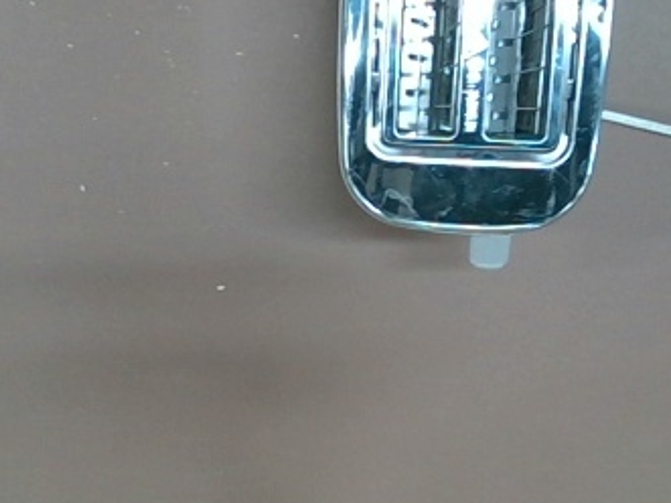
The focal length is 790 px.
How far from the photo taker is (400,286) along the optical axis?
26.04 inches

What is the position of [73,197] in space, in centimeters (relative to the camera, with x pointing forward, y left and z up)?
(66.1, 22.3, 4.6)

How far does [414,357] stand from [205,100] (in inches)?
10.94

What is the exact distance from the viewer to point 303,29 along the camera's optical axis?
0.628 meters

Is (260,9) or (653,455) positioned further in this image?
(653,455)

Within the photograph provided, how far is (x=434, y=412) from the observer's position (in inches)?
26.74

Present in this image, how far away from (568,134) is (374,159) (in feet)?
0.372

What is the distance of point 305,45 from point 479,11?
217 mm

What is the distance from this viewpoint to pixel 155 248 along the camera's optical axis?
666mm

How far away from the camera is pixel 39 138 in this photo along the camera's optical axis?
0.653 meters

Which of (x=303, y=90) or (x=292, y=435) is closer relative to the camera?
(x=303, y=90)

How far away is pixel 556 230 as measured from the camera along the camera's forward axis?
64.7cm

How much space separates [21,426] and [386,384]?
0.331 m

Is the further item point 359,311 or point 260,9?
point 359,311

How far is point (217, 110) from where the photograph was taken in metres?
0.643

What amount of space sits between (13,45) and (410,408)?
0.453 metres

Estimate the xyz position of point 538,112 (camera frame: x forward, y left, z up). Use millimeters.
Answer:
(468, -120, 82)

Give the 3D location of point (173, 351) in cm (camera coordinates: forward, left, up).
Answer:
(68.1, 14.2, -8.7)

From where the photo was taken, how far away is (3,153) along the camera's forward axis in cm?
65.6

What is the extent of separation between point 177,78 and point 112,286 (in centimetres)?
18.7

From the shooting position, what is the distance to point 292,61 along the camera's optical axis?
24.92 inches
